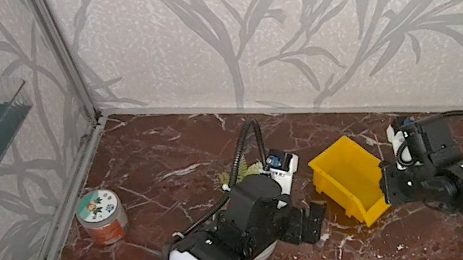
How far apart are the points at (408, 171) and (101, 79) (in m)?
0.82
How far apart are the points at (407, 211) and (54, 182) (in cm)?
81.3
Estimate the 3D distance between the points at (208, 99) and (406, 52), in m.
0.52
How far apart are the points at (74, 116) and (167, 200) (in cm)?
37.0
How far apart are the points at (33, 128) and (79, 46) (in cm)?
22.5
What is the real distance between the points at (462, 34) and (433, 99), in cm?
19.7
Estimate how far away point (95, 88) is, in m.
1.22
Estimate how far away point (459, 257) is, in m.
0.98
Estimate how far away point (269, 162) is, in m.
0.71
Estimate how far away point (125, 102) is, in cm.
125.2
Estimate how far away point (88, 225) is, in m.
0.94
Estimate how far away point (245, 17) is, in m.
1.07
